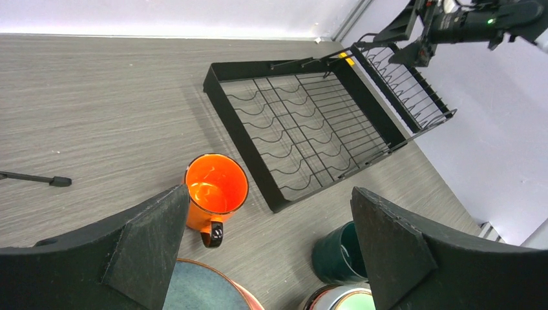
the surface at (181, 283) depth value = 31 cm
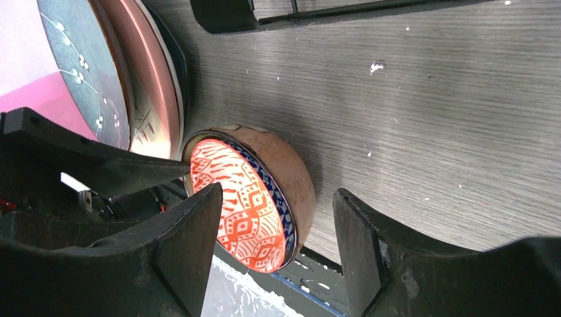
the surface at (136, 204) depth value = 44 cm
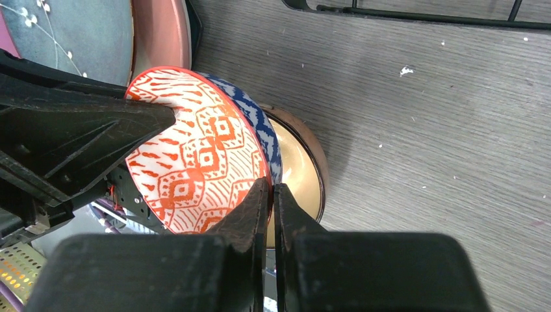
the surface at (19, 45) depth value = 30 cm
